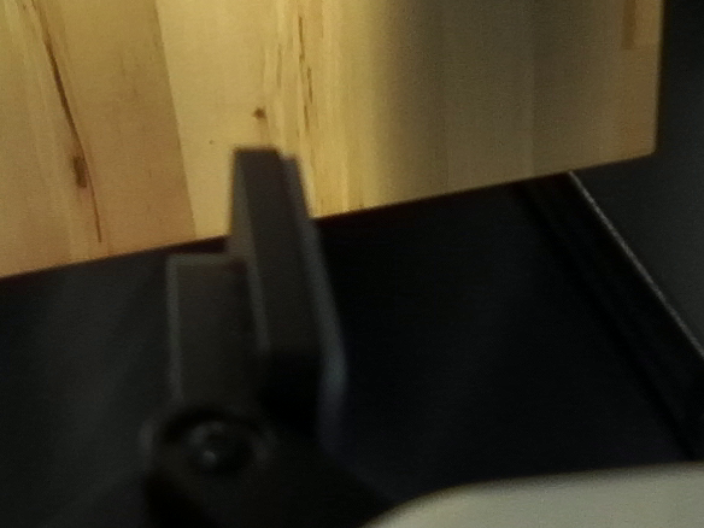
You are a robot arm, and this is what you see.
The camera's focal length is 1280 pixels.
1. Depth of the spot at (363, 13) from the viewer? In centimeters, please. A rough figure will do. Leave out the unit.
48
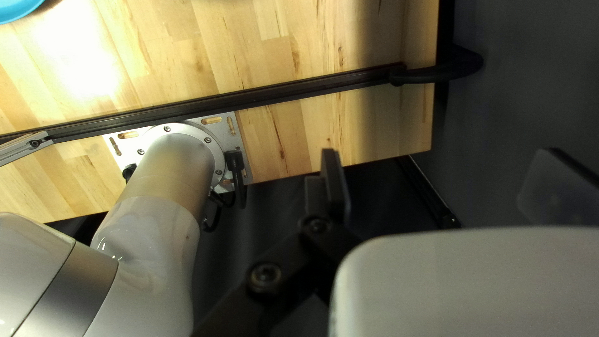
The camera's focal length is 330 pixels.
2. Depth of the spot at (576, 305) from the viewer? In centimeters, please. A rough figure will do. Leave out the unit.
6
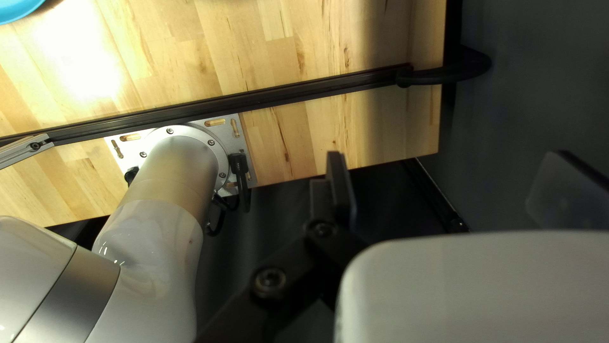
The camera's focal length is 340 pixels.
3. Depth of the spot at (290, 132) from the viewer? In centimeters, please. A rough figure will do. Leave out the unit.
48
